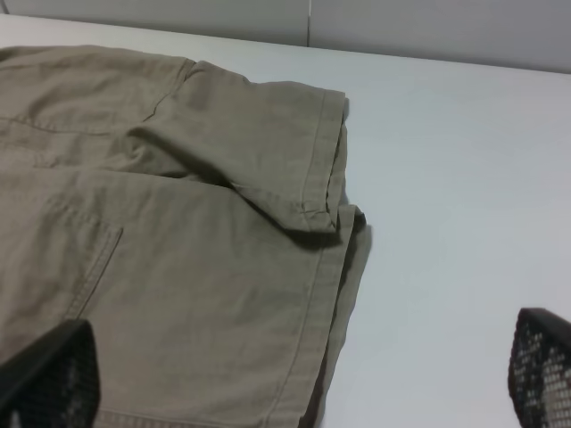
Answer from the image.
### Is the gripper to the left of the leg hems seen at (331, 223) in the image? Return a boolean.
true

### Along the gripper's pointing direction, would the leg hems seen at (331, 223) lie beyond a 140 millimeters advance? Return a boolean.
true

